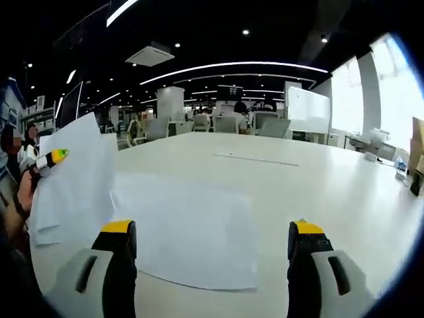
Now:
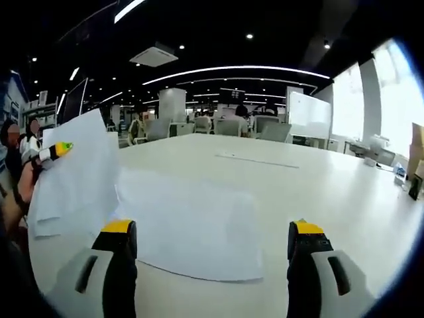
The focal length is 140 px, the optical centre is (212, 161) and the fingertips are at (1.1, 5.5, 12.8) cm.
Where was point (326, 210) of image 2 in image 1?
[325, 204]
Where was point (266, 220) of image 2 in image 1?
[264, 222]
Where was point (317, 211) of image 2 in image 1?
[316, 206]
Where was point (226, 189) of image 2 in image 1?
[223, 190]
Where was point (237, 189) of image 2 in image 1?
[234, 191]
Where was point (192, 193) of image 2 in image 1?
[188, 196]
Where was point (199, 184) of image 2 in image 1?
[196, 186]
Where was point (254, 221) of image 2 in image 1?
[251, 224]
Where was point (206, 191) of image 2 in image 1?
[202, 193]
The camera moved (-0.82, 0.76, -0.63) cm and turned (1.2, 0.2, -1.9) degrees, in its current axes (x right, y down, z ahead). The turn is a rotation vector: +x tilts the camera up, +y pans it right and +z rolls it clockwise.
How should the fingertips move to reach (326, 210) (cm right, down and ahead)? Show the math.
Match in image 1: (325, 204)
Lens distortion: too large to triangulate
Depth ≈ 17.4 cm
Right of the camera ≈ 20.2 cm
Down from the camera ≈ 8.8 cm
From the fingertips = (right, down, depth) − fingertips = (20.2, 8.8, 17.4) − (1.1, 5.5, 12.8) = (19.1, 3.3, 4.6) cm
Would closing now pinch that exact spot? no
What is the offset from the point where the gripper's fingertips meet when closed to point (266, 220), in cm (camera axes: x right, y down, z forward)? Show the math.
Match in image 1: (264, 222)
Lens distortion: too large to triangulate
Depth ≈ 17.2 cm
Right of the camera ≈ 7.6 cm
Down from the camera ≈ 8.4 cm
From the fingertips = (right, down, depth) − fingertips = (7.6, 8.4, 17.2) − (1.1, 5.5, 12.8) = (6.5, 2.9, 4.4) cm
Would closing now pinch that exact spot? no
